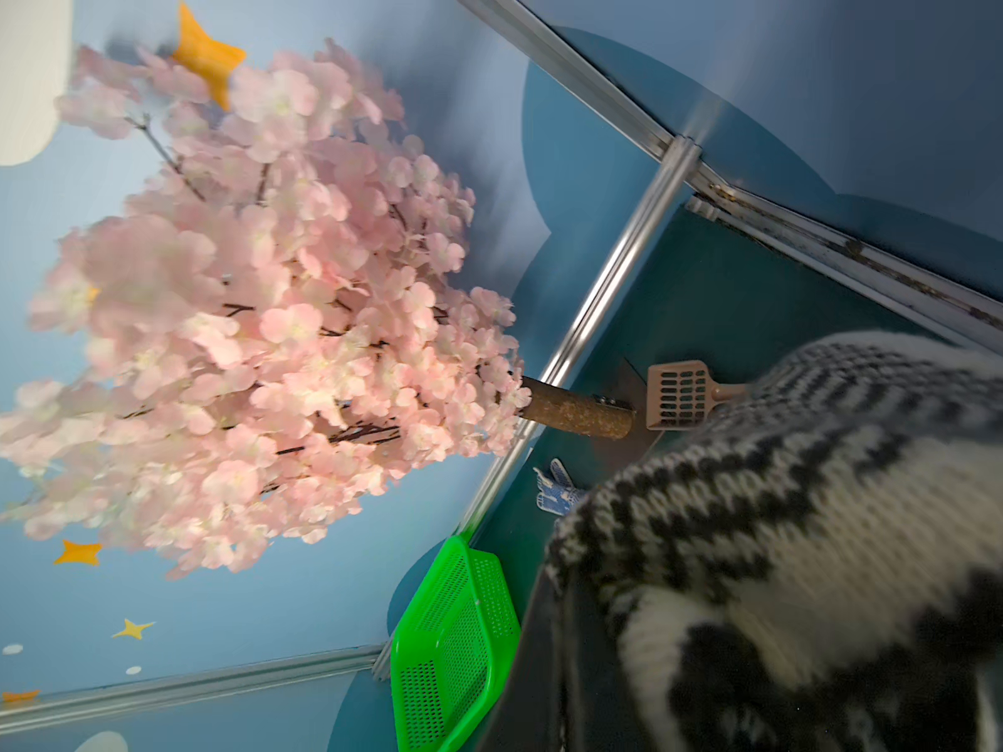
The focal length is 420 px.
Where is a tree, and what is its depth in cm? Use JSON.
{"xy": [246, 326], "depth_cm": 31.6}
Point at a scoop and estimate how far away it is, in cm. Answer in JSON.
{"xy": [678, 393], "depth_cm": 59.2}
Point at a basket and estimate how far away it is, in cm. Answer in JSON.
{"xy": [454, 650], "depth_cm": 90.9}
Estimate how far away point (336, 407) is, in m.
0.401
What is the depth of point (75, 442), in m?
0.294
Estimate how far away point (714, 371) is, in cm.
57.2
